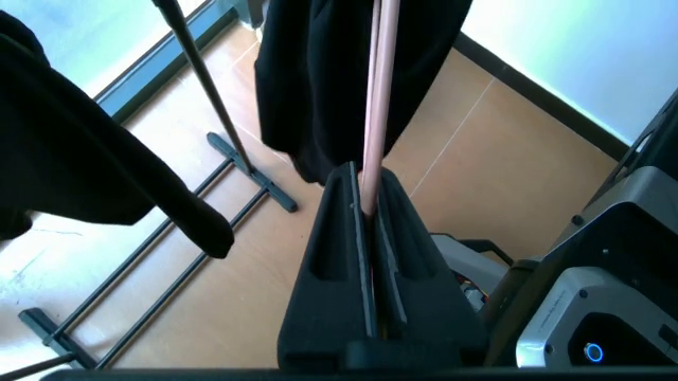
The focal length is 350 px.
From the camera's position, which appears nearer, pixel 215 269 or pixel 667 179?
pixel 667 179

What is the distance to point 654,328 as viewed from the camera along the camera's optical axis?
0.301 m

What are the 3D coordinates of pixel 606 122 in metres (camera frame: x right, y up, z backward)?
(0.995, 0.250, -1.240)

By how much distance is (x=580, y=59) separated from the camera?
113.9cm

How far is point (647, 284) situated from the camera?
0.325m

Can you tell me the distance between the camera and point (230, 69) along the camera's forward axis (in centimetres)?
133.4

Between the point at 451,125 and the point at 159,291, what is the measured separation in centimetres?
119.0

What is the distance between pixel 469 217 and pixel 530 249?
23.4 centimetres

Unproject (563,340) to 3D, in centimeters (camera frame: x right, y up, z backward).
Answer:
(20.1, -13.3, -29.8)

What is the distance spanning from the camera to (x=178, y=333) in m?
1.075

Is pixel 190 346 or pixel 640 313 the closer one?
pixel 640 313

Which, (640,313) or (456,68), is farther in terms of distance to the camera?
(456,68)

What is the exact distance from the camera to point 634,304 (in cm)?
30.8

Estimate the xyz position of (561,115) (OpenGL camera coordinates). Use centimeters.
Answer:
(87.8, 28.8, -131.2)

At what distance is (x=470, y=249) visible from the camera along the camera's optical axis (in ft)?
3.042

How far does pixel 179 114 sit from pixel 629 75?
1.524m

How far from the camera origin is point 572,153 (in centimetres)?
130.0

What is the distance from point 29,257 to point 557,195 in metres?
1.834

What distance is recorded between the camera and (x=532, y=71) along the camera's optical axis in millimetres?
1291

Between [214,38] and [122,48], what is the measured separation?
0.331m

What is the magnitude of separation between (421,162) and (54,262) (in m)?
1.288
